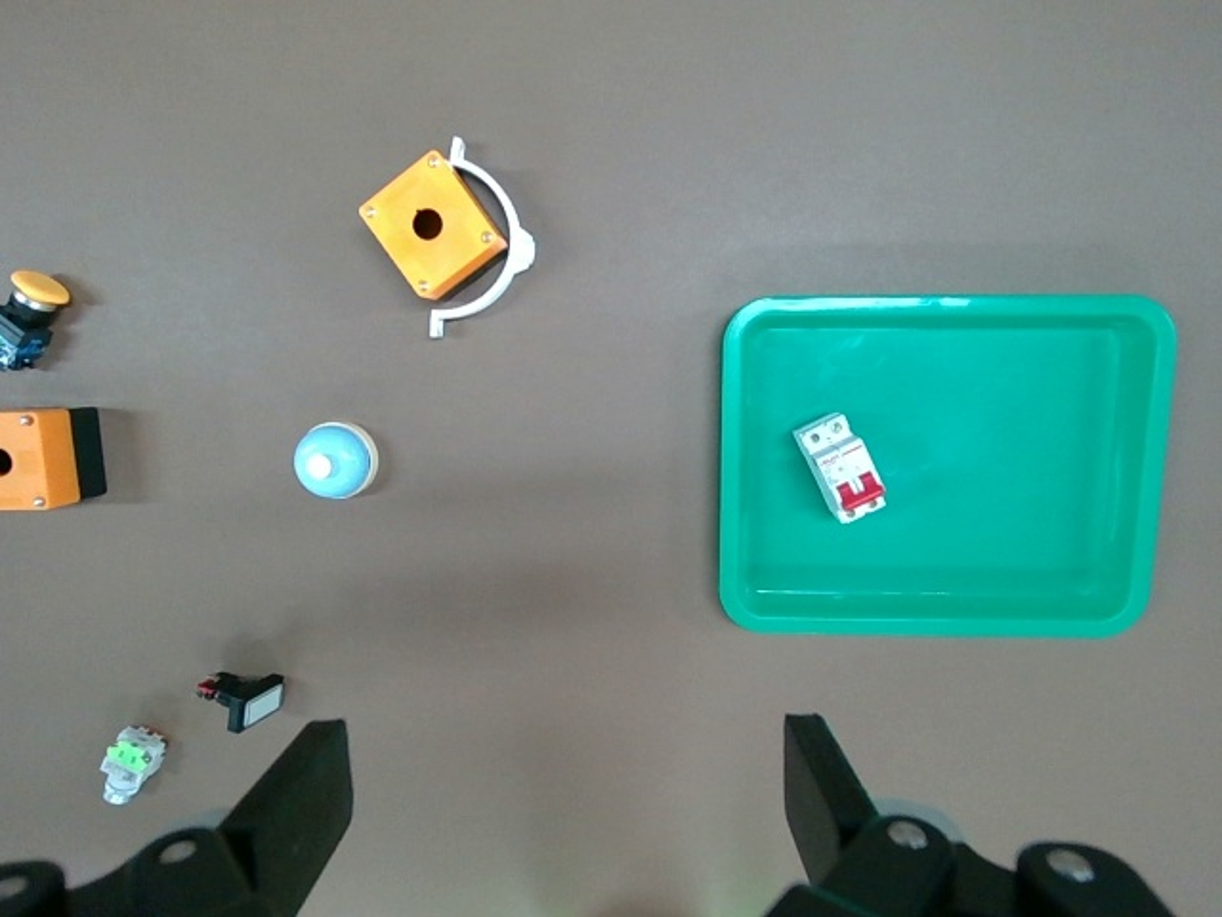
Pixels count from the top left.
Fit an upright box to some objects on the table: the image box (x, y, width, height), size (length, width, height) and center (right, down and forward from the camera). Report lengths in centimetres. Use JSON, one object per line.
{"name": "light blue round button", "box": [294, 422, 84, 79], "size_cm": [6.0, 5.5, 4.0], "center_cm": [-22.0, 0.1, 60.1]}

